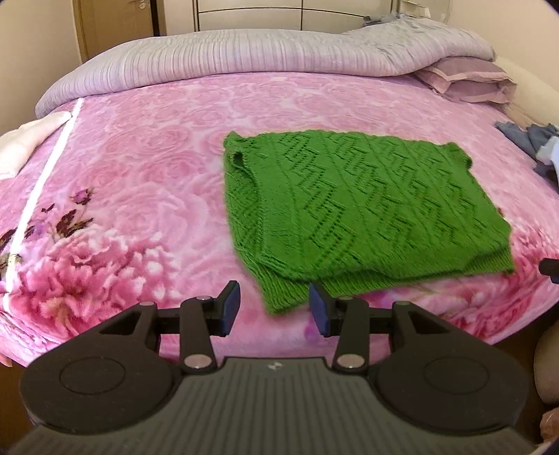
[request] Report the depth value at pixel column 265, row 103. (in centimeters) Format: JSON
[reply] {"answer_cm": 58}
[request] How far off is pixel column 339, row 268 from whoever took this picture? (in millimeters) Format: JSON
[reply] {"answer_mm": 223}
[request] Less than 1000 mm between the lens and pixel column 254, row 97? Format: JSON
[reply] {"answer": true}
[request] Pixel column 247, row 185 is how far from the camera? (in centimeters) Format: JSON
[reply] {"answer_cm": 31}
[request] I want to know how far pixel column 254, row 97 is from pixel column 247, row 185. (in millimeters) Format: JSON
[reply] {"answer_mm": 400}
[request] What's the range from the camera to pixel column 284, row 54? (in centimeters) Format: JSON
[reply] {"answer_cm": 73}
